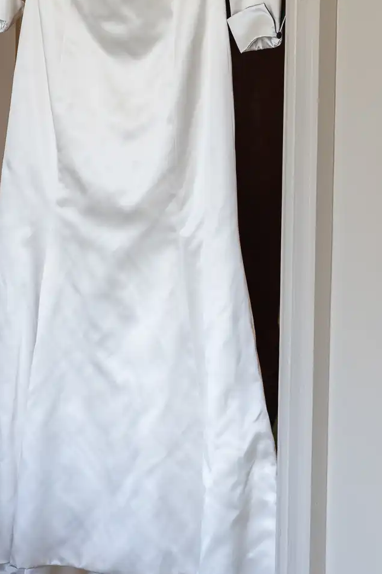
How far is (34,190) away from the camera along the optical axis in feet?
7.17

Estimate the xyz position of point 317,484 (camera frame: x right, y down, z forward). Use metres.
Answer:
(0.20, 0.32, 2.11)

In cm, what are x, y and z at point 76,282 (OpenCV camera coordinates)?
(-20, -1, 220)

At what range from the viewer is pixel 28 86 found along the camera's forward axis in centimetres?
216

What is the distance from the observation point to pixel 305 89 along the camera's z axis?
1.99 meters

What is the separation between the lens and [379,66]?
1.97m

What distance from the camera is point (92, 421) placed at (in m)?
2.23

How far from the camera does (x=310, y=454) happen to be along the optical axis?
2081 mm

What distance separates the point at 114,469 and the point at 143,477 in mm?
56

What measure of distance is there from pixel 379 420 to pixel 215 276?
35 cm

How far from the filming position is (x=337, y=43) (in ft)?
6.56

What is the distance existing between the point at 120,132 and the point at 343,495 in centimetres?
70

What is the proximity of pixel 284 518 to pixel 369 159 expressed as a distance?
60 centimetres

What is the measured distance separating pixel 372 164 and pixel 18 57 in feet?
2.10

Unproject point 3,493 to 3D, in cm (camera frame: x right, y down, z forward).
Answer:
(-34, 37, 229)

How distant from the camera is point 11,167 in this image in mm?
2186

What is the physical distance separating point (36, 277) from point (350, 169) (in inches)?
23.0

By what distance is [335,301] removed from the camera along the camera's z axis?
6.81ft
